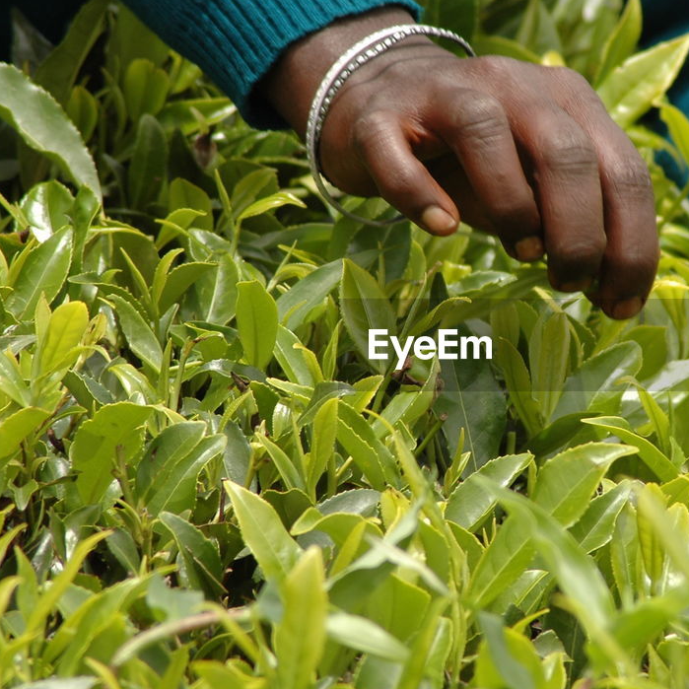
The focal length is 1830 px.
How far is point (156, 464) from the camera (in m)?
0.55
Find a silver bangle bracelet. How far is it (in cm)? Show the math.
Position in the image: (342, 78)
Edge pixels: (316, 194), (397, 25)
Size in the image = sqrt((397 - 316)^2 + (194 - 25)^2) = 187 px
True size ≈ 6.3 cm
Distance from the camera = focal length * true size / size in the image = 1830 * 6.3 / 187 = 61.7 cm
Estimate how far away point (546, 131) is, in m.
0.59
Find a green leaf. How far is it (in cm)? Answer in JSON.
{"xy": [21, 109], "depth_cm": 66.9}
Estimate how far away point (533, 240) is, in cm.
59.2
